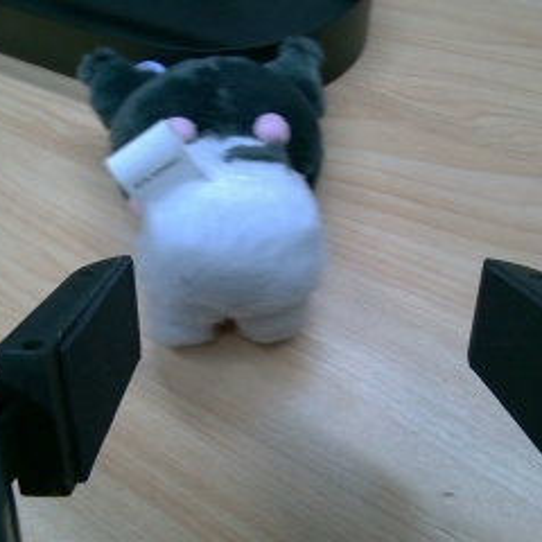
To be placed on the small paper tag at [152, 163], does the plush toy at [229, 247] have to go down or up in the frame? up
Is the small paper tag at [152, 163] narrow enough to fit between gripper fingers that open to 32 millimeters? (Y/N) Y
